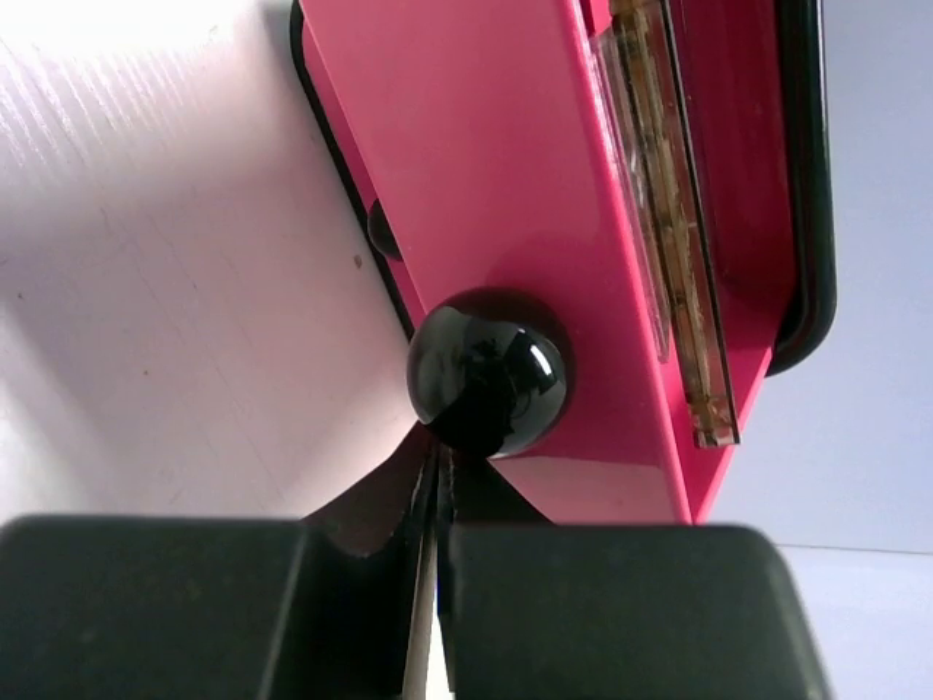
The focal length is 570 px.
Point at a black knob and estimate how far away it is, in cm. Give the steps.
Location: (490, 365)
Opposite edges: (489, 289), (489, 455)
Apparent size = 455 - 289 = 166 px
Real size: about 3.0 cm
Depth = focal length * real size / apparent size = 570 * 3.0 / 166 = 10.3 cm
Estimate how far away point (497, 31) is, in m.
0.087
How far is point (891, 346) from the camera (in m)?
0.427
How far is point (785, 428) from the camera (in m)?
0.496
